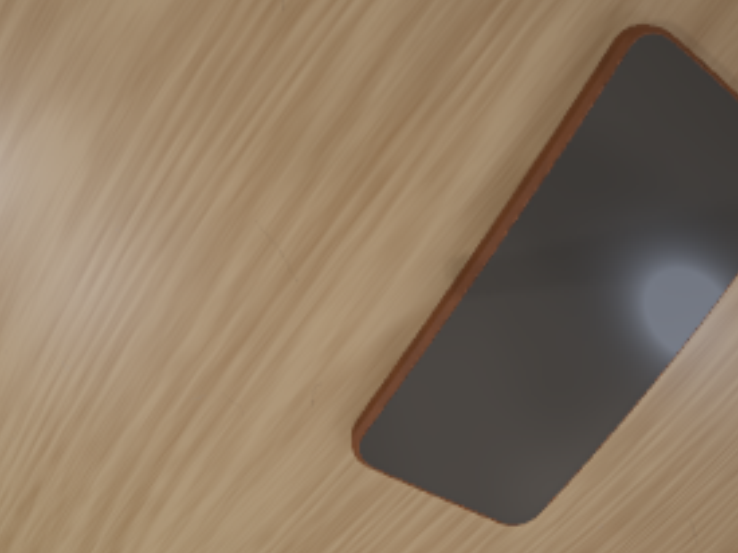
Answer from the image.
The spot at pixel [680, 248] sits 17 cm from the camera.
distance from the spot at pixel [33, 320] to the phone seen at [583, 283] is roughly 15 cm
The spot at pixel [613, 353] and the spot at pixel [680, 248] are 3 cm apart.
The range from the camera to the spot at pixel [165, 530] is 20 cm.
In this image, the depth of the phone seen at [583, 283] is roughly 17 cm.
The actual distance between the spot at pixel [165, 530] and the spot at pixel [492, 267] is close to 14 cm.
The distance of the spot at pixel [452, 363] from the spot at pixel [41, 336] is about 11 cm.
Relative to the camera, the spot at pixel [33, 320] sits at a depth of 17 cm.
